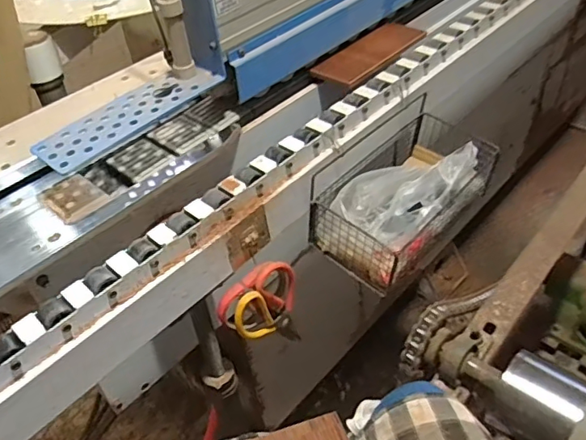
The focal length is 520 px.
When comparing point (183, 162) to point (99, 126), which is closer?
point (99, 126)

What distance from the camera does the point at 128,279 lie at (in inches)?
20.18

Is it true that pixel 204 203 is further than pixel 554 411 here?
No

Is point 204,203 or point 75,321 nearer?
point 75,321

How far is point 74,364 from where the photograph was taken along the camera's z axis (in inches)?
19.83

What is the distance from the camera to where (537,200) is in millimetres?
2026

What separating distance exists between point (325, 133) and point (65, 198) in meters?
0.321

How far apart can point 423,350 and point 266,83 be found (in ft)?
1.353

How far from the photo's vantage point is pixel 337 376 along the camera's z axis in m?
1.457

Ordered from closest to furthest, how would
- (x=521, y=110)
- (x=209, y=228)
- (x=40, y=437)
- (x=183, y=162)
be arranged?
(x=209, y=228)
(x=183, y=162)
(x=40, y=437)
(x=521, y=110)

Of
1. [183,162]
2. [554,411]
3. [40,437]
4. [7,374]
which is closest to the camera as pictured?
[7,374]

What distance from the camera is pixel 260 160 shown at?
61.8cm

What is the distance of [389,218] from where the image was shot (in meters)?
0.710

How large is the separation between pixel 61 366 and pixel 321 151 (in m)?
0.380

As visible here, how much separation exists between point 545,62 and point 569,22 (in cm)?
12.9

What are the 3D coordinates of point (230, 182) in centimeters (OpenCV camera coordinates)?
(-7.1, -4.3, 58.6)

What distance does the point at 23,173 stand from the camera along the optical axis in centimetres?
61.8

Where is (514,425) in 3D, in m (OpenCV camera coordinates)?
(0.267, 0.247, 0.650)

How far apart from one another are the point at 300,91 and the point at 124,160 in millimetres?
273

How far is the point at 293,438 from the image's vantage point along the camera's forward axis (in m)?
0.529

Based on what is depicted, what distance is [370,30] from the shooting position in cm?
83.0

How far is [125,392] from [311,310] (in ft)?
2.029

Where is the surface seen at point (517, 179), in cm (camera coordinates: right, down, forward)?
(86.5, -15.6, 204.0)
